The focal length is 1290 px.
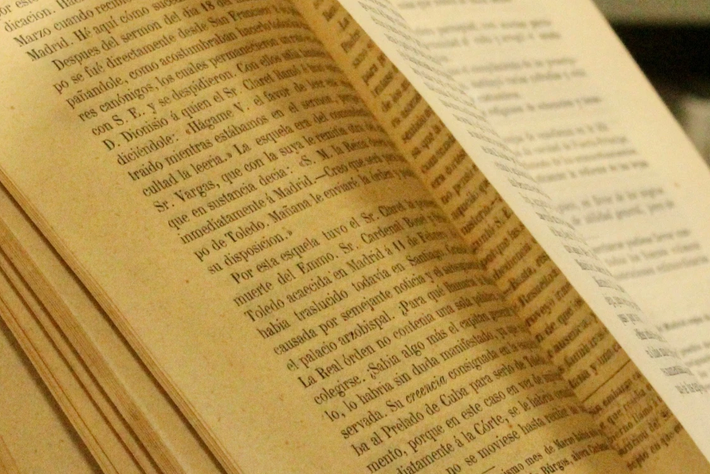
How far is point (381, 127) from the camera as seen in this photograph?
420 mm

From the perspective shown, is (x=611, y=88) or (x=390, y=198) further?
(x=611, y=88)

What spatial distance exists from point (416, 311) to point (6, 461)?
0.12m

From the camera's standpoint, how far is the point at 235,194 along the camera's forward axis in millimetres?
377

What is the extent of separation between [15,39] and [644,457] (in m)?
0.22

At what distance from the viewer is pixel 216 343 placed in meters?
0.36

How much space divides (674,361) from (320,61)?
5.8 inches

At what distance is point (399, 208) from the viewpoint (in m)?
0.40

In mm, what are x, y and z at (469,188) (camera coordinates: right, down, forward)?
(35, -15, 397)

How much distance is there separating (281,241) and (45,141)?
7 centimetres

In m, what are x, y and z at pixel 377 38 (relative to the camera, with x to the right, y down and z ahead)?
(0.01, -0.06, 0.37)

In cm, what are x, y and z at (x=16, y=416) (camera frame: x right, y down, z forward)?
(-9, 5, 35)

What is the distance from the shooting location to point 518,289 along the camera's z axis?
39 centimetres

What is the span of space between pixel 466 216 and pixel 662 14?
0.88 meters

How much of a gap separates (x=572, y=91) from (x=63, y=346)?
267mm

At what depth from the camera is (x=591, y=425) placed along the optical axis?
39 centimetres

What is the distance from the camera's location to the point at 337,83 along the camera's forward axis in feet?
1.37

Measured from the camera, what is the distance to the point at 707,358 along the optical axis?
48 cm

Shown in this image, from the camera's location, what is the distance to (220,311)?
14.2 inches

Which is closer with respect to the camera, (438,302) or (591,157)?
(438,302)

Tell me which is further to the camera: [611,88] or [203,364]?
[611,88]
